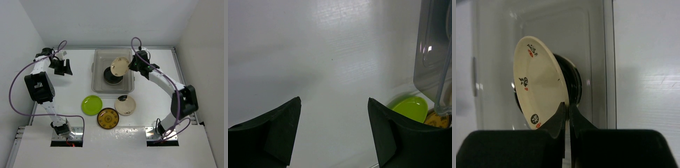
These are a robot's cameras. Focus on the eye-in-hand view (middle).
| point (359,10) vs the bin wall at (431,53) closest | point (359,10) |
| the bin wall at (431,53) to the green plate at (410,109) straight line | 0.146 metres |
| point (370,48) → point (395,22) length | 0.065 metres |
| foreground pick, point (395,22) vs the green plate at (410,109) | point (395,22) |
| point (420,94) distance from lens | 0.357 metres |
| point (337,61) or point (389,91) in front | point (337,61) |
| lens-to-point (370,48) distance | 0.246 metres |
